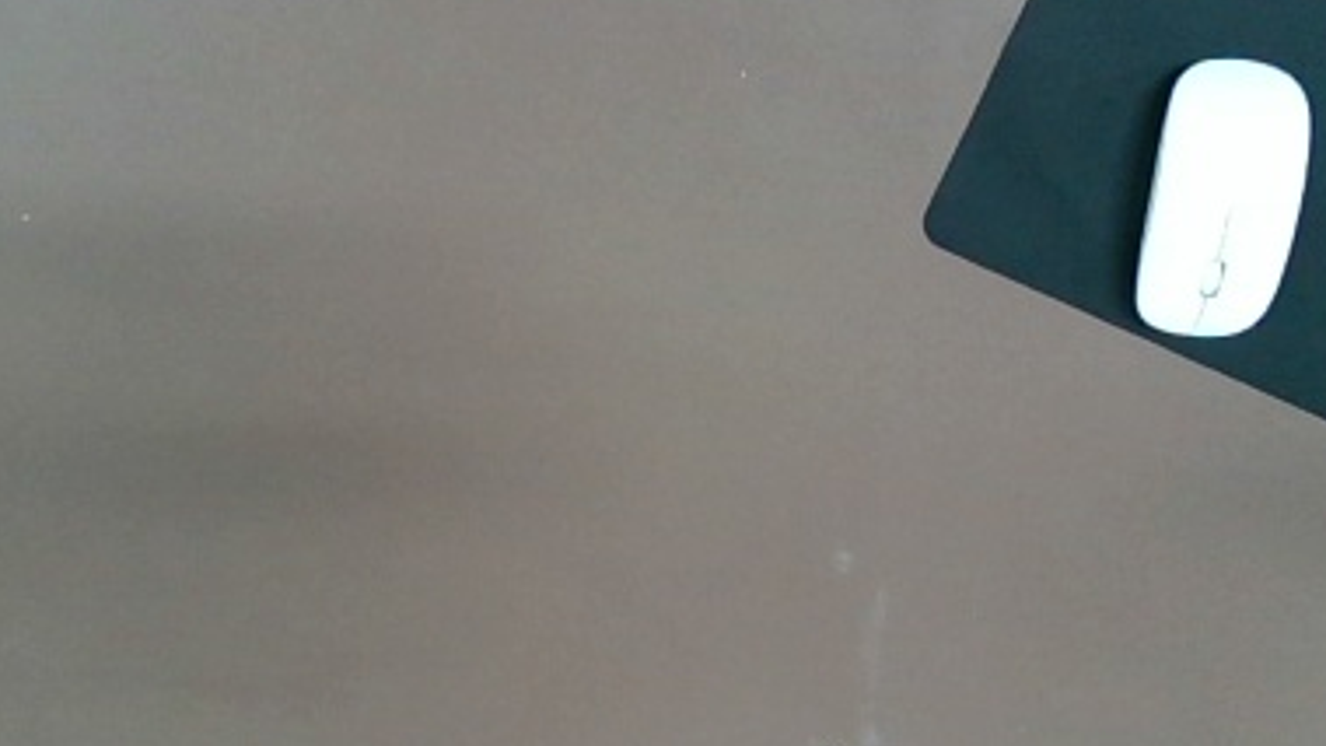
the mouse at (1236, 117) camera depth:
20.7 inches
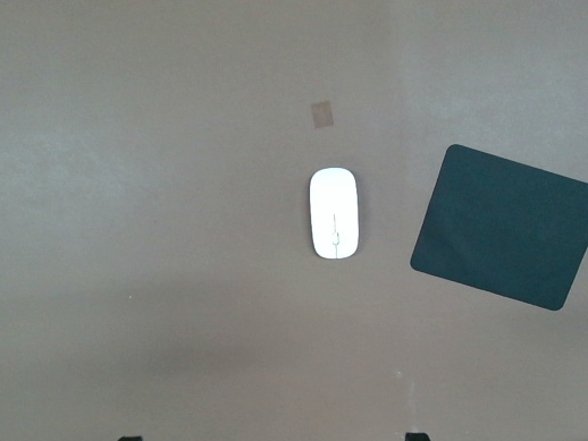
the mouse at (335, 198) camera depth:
21.4 inches
